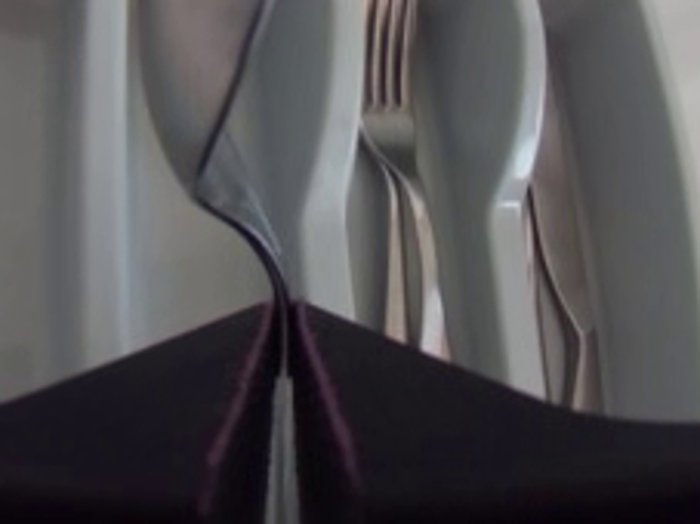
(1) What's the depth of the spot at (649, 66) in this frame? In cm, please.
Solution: I'd say 23.4 centimetres.
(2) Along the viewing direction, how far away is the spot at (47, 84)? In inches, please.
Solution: The depth is 7.5 inches.
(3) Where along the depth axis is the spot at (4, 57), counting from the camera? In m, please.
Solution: Somewhere near 0.188 metres.
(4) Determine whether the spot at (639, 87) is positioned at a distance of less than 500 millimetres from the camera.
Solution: yep
